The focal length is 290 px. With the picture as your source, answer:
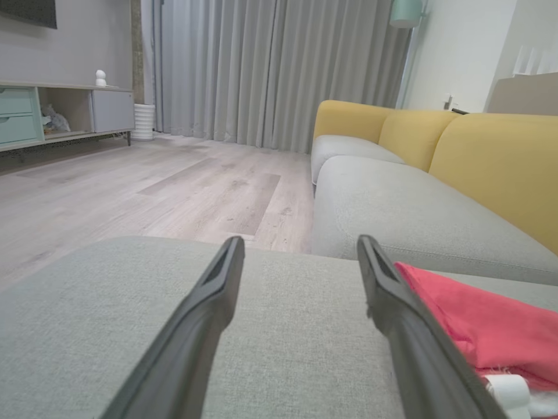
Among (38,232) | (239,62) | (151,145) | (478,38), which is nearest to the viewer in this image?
(38,232)

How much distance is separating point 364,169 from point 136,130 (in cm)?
259.3

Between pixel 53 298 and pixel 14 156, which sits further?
pixel 14 156

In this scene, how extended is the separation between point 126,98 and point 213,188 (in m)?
1.375

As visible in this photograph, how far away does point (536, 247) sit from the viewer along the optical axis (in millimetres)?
615

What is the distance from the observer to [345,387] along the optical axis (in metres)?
0.206

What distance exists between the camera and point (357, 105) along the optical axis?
106.01 inches

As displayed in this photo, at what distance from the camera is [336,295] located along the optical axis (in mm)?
317

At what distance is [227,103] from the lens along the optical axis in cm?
354.9

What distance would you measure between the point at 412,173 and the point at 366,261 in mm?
1280

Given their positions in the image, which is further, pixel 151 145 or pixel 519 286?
pixel 151 145

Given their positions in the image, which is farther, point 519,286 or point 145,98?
point 145,98

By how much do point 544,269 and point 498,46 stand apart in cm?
159.5

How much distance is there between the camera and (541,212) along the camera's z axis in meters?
0.744

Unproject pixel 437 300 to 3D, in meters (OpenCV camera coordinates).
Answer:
(0.137, 0.079, 0.232)

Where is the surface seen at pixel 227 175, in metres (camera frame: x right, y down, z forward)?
(-0.385, -0.255, 2.190)

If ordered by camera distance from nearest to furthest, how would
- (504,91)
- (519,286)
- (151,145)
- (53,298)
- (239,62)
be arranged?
(53,298)
(519,286)
(504,91)
(151,145)
(239,62)

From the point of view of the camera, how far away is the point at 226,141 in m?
3.686

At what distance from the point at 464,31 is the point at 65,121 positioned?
298.3 cm

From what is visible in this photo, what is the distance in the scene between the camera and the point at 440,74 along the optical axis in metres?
2.256

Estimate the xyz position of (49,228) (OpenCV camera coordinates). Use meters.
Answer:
(-0.889, 0.076, 1.133)

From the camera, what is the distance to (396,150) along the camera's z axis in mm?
2079

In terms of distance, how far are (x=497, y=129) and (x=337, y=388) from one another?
1235mm
